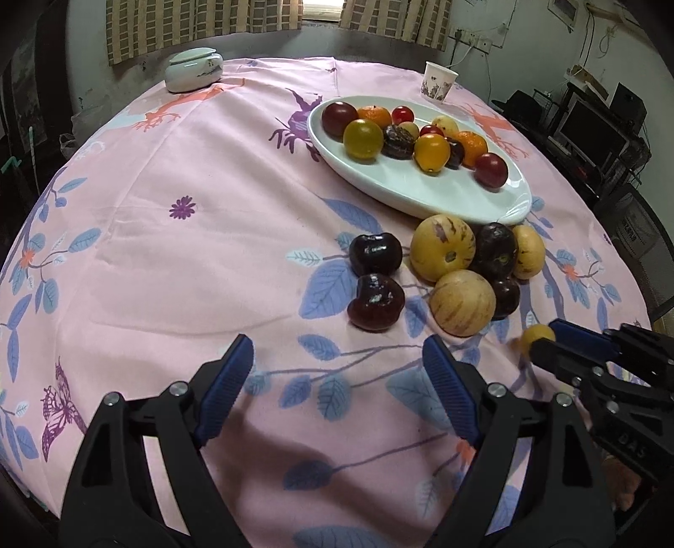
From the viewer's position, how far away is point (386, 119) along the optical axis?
250mm

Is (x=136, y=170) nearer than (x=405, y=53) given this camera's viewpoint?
Yes

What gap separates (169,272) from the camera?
0.496 ft

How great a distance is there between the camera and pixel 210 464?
0.088 m

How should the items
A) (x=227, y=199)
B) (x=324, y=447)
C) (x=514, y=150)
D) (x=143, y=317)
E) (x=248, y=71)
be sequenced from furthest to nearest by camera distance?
1. (x=248, y=71)
2. (x=514, y=150)
3. (x=227, y=199)
4. (x=143, y=317)
5. (x=324, y=447)

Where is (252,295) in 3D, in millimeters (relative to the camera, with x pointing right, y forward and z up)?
(-51, 150, -17)

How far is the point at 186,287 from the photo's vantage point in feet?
0.481

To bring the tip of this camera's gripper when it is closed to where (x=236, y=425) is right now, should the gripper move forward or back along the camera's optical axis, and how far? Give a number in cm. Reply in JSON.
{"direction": "back", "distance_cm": 2.7}

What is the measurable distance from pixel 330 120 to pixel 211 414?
0.861ft

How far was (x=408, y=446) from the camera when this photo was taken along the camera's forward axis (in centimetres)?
10.5

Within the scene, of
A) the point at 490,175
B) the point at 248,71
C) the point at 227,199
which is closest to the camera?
the point at 227,199

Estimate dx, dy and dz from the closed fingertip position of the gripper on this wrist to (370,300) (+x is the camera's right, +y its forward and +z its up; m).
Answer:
(0.018, 0.006, 0.018)

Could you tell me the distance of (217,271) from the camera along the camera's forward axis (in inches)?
6.18

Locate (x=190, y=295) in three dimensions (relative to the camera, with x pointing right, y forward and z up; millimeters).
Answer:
(-93, 144, -18)

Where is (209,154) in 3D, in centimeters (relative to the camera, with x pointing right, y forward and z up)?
(-13.5, 23.3, 12.0)

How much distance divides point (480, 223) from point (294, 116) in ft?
0.887

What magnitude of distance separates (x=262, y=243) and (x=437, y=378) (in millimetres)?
138

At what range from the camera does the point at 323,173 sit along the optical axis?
0.222 m

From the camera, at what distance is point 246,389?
11.8cm

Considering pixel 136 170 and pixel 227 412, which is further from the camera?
pixel 136 170

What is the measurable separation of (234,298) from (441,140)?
0.776ft

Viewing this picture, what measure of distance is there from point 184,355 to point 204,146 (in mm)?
232

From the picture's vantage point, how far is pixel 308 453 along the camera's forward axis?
0.099 meters

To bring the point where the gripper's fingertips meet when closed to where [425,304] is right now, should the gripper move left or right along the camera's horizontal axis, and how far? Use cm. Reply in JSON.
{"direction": "right", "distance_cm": 5.6}

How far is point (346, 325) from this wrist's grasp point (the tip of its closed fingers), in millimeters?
16

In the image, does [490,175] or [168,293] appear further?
[490,175]

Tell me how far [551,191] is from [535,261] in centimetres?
23.9
